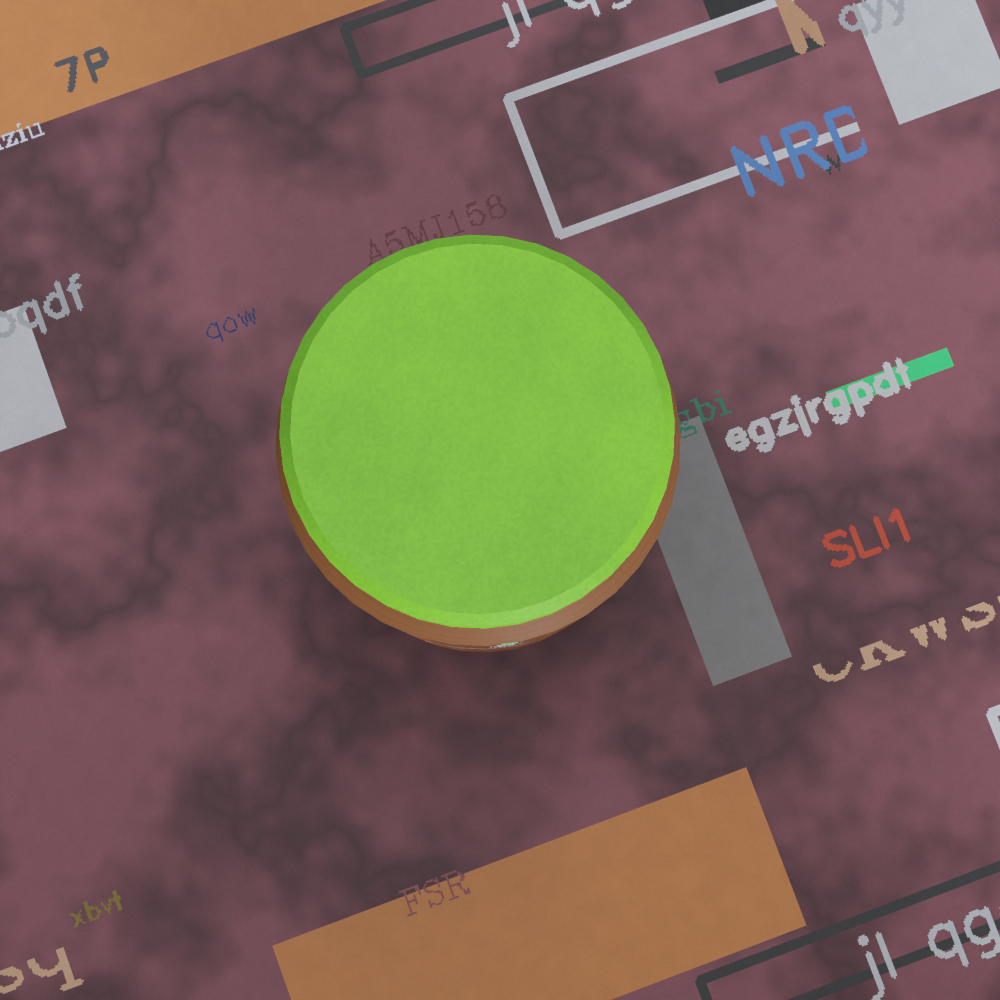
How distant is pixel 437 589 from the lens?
0.954 ft

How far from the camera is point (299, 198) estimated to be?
431 millimetres

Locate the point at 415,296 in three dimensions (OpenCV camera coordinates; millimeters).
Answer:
(-14, -34, 296)

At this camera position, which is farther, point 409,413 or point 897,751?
point 897,751

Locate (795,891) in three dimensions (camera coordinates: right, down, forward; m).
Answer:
(0.069, 0.091, 0.416)

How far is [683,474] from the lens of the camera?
0.425 m

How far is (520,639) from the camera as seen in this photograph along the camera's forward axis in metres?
0.310

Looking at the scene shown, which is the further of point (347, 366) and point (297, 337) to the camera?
point (297, 337)

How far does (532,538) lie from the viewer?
29.2 centimetres

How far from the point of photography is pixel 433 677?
0.420 meters

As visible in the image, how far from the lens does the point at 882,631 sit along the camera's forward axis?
1.384 ft

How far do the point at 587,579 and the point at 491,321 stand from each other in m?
0.045

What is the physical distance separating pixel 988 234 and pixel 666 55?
8.9cm

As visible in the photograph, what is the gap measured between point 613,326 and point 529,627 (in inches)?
2.13

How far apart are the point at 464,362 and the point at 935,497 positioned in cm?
17.2

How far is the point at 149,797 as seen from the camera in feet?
1.370

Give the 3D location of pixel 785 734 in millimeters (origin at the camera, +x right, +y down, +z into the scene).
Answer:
(67, 55, 419)

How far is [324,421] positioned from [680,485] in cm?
15.0

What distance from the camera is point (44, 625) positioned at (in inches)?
16.59

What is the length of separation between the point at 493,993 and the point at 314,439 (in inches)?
6.89

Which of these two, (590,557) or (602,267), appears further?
(602,267)
